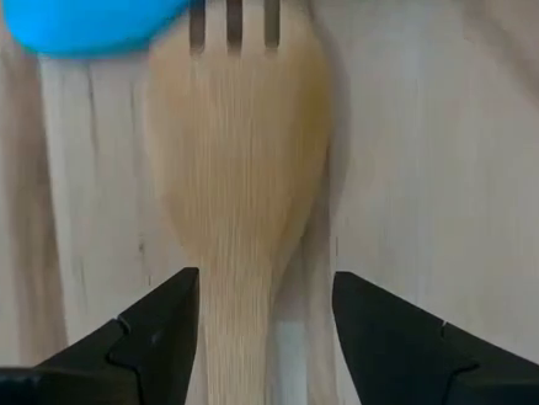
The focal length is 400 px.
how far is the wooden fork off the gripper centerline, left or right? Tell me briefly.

Roughly 0.4 inches to the left for the wooden fork.

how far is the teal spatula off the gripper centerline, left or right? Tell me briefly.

Roughly 2.3 inches to the left for the teal spatula.

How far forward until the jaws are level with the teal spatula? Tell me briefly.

About 2.0 inches along the axis.

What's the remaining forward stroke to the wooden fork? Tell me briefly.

1.4 inches forward.

